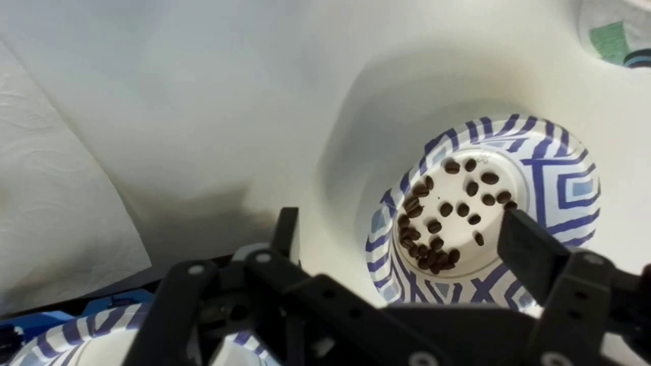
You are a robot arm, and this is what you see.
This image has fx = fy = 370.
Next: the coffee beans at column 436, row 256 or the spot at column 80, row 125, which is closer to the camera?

Looks like the spot at column 80, row 125.

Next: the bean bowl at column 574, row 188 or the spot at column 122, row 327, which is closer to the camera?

Looks like the spot at column 122, row 327.

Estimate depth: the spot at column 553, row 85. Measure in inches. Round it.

Its depth is about 9 in.

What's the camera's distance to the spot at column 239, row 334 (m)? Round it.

The spot at column 239, row 334 sits about 0.17 m away.

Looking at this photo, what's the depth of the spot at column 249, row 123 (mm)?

Depth: 213 mm.

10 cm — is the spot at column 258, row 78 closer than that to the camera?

No.

